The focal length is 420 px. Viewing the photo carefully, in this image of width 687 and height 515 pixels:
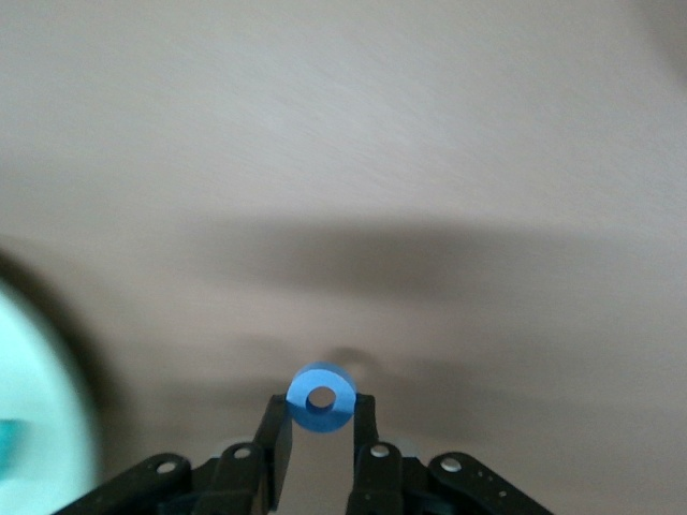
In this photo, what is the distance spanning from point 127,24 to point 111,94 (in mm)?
29

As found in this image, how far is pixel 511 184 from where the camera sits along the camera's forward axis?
17.1 centimetres

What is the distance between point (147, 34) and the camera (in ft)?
0.55

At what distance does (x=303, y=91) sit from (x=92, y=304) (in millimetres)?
135

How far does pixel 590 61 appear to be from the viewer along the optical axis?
0.16m

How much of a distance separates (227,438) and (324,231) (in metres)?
0.11

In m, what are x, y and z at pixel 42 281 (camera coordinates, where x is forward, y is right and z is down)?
(0.189, -0.140, 0.009)

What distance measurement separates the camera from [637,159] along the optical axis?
0.17m

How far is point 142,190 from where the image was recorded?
0.18 m

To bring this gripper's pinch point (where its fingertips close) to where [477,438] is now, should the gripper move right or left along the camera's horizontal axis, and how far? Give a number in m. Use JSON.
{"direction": "right", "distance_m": 0.071}

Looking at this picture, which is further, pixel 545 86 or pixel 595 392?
pixel 595 392

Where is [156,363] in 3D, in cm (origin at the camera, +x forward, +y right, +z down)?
(19.4, -8.9, 4.7)

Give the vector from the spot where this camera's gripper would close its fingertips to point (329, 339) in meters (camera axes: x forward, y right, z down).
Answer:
(0.024, 0.002, -0.027)

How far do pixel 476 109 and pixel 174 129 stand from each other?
0.12 metres

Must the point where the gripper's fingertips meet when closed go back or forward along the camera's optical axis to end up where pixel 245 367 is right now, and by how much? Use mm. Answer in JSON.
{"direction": "forward", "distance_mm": 29}

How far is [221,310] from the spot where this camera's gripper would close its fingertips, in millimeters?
66

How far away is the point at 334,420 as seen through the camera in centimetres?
14.8

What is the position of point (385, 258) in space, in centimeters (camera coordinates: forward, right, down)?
(18.0, 1.7, -0.2)

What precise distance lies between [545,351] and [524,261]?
43 mm

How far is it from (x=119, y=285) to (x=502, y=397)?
182 mm

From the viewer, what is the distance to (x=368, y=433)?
5.12 inches

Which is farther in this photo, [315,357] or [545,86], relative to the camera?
[315,357]

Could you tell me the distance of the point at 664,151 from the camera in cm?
16.6

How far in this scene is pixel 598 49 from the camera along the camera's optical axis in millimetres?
160

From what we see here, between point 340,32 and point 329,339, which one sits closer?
point 340,32
